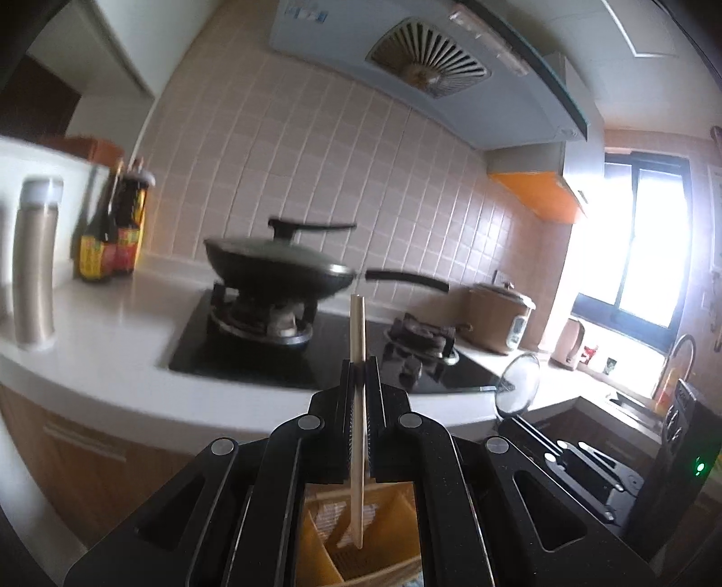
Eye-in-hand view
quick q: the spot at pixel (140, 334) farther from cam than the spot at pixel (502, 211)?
Nope

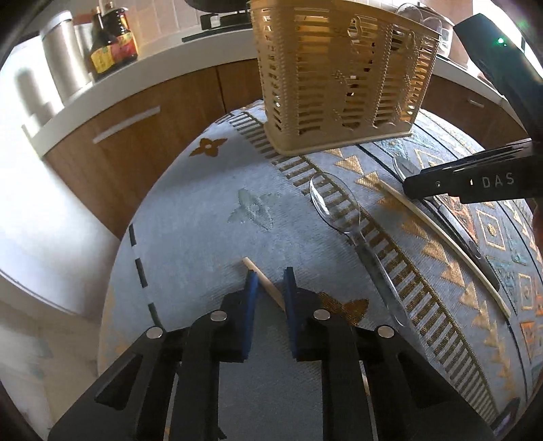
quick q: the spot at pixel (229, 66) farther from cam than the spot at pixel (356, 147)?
Yep

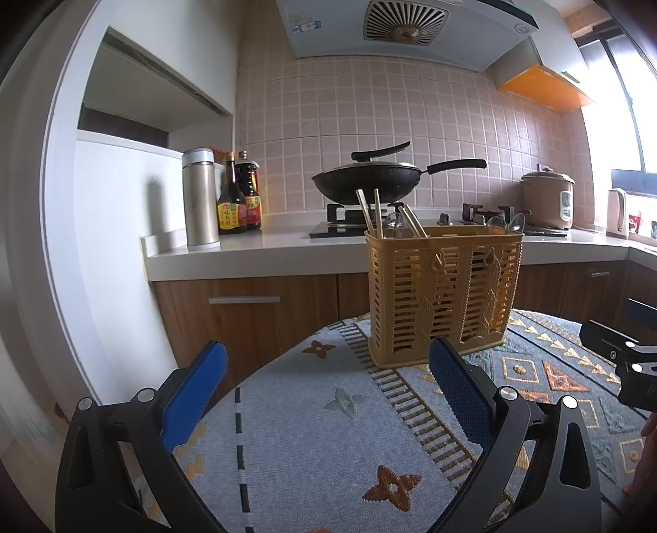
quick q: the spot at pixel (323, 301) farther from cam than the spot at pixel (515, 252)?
Yep

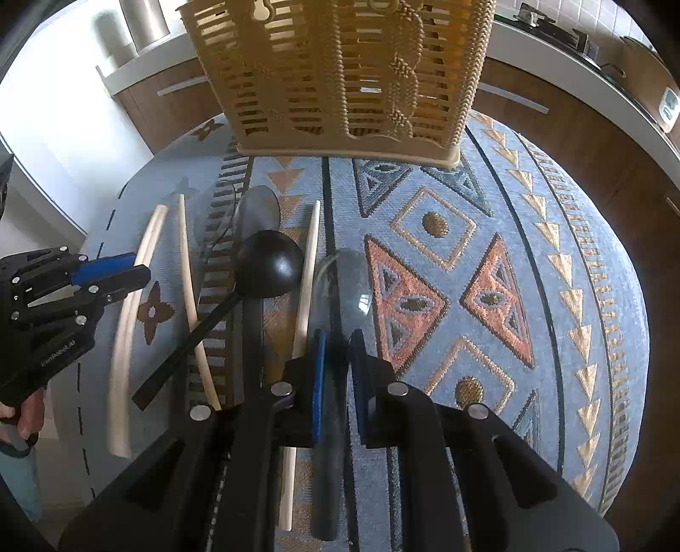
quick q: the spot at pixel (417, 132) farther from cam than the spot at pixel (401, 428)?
Yep

